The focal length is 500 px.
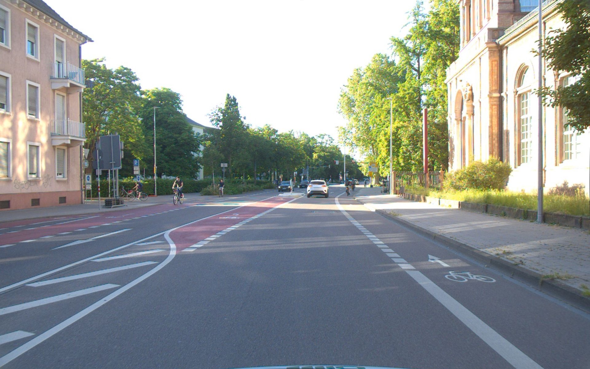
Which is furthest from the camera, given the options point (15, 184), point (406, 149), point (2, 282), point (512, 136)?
point (406, 149)

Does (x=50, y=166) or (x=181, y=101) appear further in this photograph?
(x=181, y=101)

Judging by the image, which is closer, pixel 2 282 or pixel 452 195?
pixel 2 282

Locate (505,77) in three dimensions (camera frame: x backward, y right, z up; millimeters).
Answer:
(-32009, 13239, 6377)

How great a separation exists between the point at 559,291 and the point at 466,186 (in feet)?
63.2

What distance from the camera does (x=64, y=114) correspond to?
1299 inches

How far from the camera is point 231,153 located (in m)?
60.3

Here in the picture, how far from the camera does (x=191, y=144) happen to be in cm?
6549

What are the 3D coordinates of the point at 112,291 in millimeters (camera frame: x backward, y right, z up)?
(-6936, -2621, -1470)

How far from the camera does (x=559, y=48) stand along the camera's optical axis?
394 inches

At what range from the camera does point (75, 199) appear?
33980 mm

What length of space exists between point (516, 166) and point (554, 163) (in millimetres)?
4831

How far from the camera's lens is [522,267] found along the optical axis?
329 inches

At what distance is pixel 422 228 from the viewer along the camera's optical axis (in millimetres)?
15142

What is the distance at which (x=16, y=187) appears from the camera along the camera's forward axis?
2756 centimetres

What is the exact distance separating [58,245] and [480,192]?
18552 millimetres

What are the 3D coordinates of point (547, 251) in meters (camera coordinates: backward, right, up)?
(-9.75, 4.87, -1.31)

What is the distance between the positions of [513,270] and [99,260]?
7448 millimetres

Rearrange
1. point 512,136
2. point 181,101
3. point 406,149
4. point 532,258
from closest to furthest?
point 532,258 < point 512,136 < point 406,149 < point 181,101

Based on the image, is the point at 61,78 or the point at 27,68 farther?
the point at 61,78

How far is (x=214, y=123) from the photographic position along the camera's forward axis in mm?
61757

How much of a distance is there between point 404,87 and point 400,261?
55.0 meters

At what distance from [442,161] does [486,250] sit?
37.5 meters
